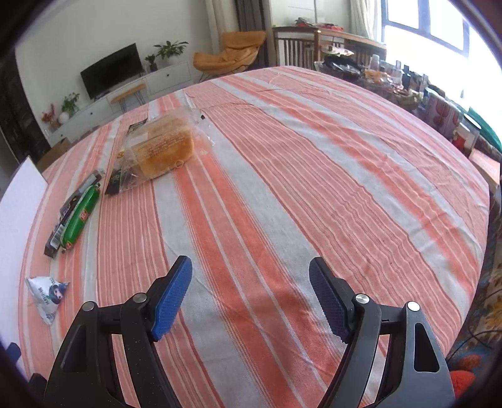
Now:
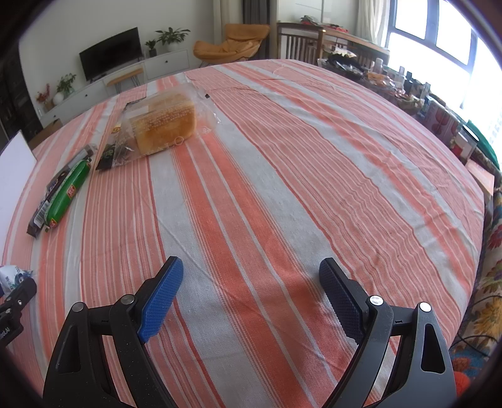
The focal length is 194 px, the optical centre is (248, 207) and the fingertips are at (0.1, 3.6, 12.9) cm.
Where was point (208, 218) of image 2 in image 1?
[207, 237]
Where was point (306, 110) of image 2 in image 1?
[301, 120]
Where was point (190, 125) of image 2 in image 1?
[188, 148]
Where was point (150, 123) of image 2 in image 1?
[150, 150]
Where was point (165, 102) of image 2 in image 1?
[163, 128]
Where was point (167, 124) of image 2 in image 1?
[165, 150]
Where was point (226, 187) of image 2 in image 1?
[223, 207]
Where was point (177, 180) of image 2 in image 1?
[179, 203]
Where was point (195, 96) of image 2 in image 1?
[190, 120]
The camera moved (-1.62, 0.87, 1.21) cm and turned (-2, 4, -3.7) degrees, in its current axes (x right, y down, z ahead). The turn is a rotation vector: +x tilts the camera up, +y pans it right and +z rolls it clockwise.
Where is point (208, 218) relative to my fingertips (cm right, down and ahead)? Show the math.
Same point in image 1: (207, 237)
Lens distortion: small
With the camera's turn undone = (207, 237) rotated by (2, -4, 3.7) degrees = (191, 227)
Disparity in x = 191 - 208 = -17 px
Pixels from centre = 191 - 248 = -57 px
Depth = (focal length × move right - pixels from centre × move ahead) / disparity = (194 × (-1.62) - (-57) × 1.21) / (-17) = (-314.28 - (-68.97)) / (-17) = -245.31 / (-17) = 14.4 cm
Right of the camera = (x - centre x) × depth / focal length = (208 - 248) × 14.4 / 194 = -3.0 cm
Down from the camera = (y - centre y) × depth / focal length = (218 - 207) × 14.4 / 194 = 0.8 cm
Offset = (right, down, depth) - fingertips = (-3.0, 0.8, 14.4) - (0.1, 3.6, 12.9) = (-3.1, -2.8, 1.5) cm
Between the fingers? no
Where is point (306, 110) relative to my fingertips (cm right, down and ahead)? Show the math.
Same point in image 1: (301, 120)
Lens distortion: too large to triangulate
Depth ≈ 24.8 cm
Right of the camera ≈ 8.5 cm
Down from the camera ≈ -14.2 cm
Offset = (right, down, depth) - fingertips = (8.5, -14.2, 24.8) - (0.1, 3.6, 12.9) = (8.4, -17.8, 11.9) cm
Between the fingers? no
